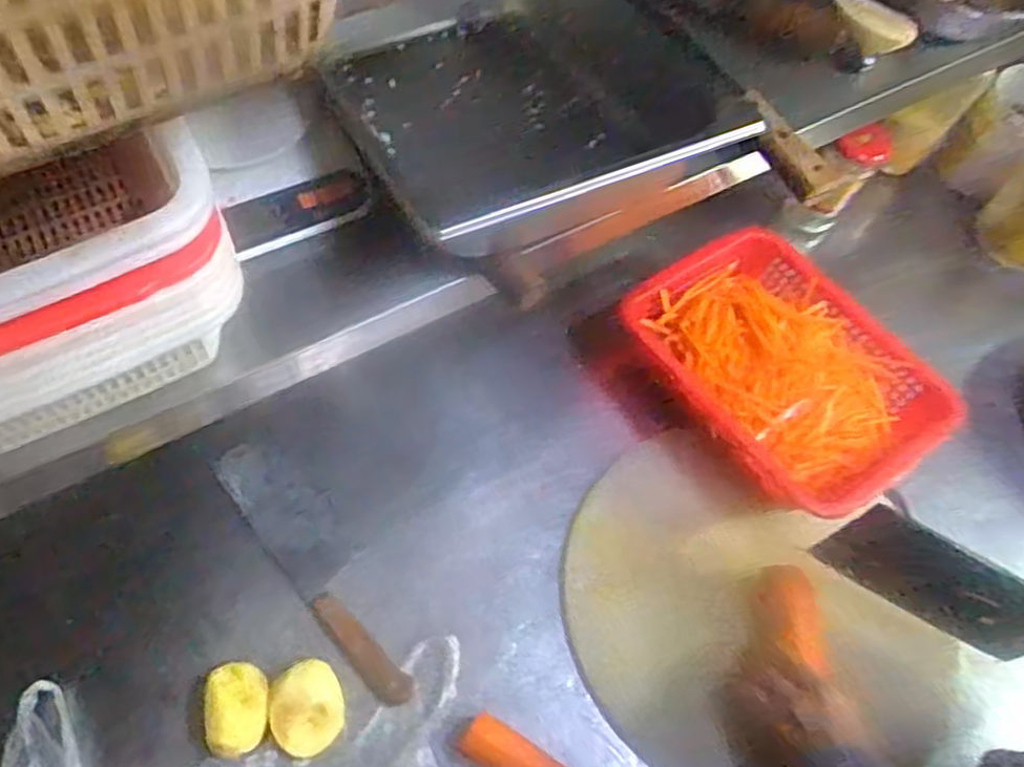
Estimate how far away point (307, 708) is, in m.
0.648
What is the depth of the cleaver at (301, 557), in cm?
73.8
